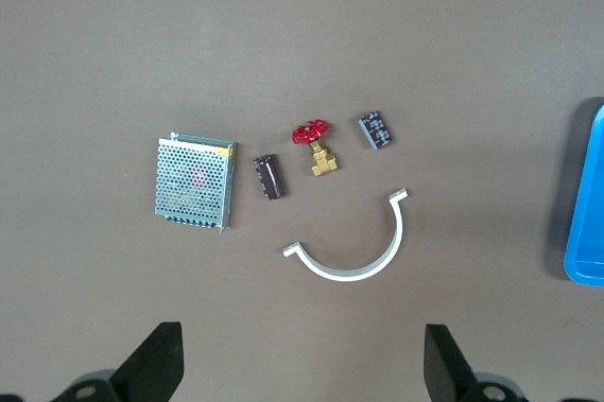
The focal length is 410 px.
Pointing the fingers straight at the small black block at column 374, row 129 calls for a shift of 70 millimetres right and 110 millimetres up.
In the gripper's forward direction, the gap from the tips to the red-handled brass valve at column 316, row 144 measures 411 millimetres.
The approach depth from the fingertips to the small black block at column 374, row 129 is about 402 millimetres.
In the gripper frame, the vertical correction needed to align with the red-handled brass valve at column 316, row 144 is 90 millimetres up.
